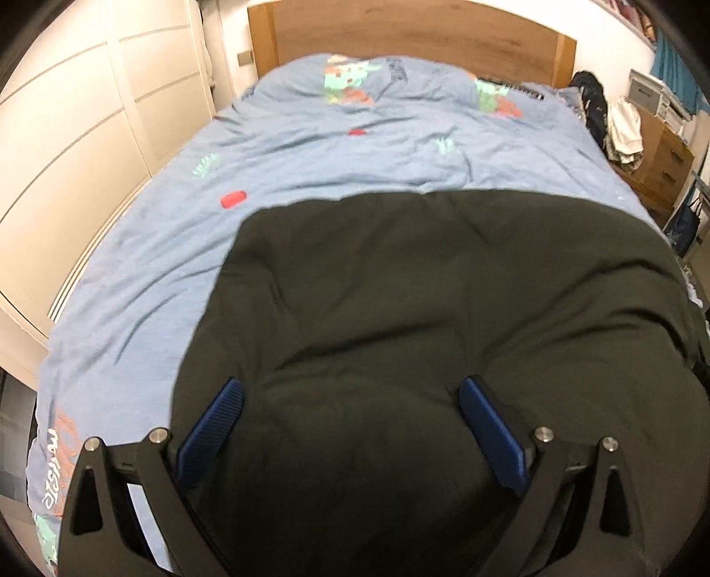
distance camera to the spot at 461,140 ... 50.1 cm
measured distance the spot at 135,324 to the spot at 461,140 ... 69.0 cm
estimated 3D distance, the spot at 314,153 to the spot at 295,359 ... 46.4 cm
